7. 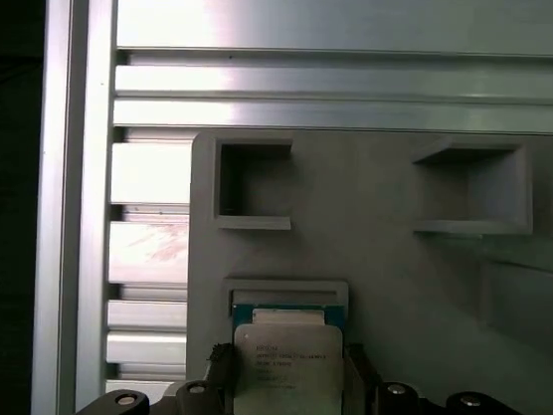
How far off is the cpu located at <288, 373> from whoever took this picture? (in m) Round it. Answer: 0.15 m
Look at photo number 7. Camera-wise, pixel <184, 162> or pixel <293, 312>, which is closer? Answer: pixel <293, 312>
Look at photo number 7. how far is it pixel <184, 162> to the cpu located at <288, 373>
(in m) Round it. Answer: 0.11 m
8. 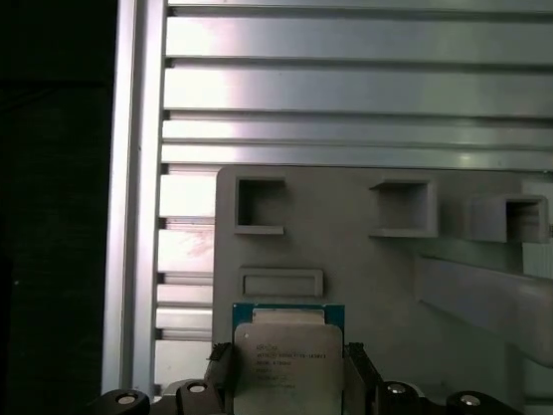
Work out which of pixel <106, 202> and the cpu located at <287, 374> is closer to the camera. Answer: the cpu located at <287, 374>
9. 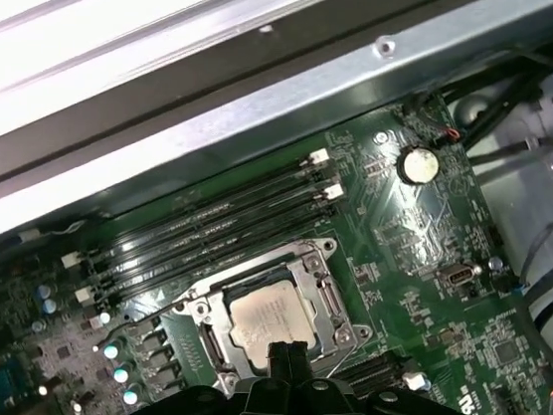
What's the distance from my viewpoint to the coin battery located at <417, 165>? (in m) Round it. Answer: 0.23 m
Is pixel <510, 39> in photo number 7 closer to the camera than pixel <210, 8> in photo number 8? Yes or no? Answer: yes
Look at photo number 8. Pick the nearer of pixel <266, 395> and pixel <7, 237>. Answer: pixel <266, 395>
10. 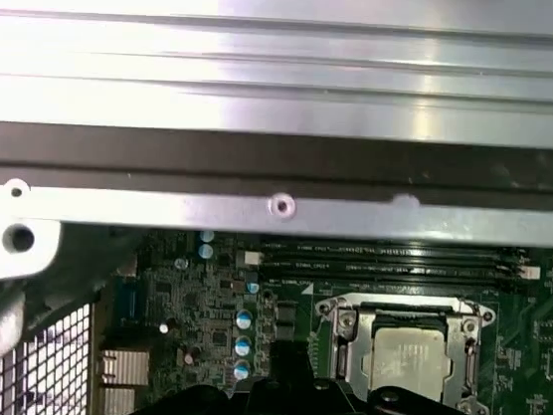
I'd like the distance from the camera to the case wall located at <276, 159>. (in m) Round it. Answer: 0.07 m
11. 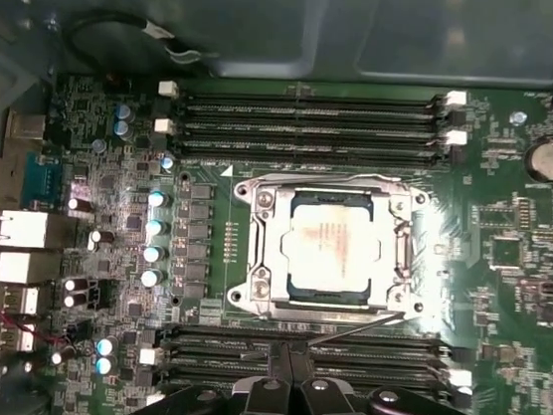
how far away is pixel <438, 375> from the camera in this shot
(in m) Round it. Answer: 0.19 m
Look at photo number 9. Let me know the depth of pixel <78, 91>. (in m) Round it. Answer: 0.24 m
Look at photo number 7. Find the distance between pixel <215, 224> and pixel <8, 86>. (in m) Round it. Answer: 1.16 m
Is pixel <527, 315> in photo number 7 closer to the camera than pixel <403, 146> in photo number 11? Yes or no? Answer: yes
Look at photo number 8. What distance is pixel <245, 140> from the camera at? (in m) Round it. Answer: 0.29 m
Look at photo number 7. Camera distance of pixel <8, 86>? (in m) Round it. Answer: 1.02 m
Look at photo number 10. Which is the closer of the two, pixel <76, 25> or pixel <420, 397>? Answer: pixel <420, 397>
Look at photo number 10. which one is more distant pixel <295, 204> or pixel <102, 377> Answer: pixel <102, 377>
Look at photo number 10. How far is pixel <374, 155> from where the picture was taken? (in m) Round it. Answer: 0.07 m
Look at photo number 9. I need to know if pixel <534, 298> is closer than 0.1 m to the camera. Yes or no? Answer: no
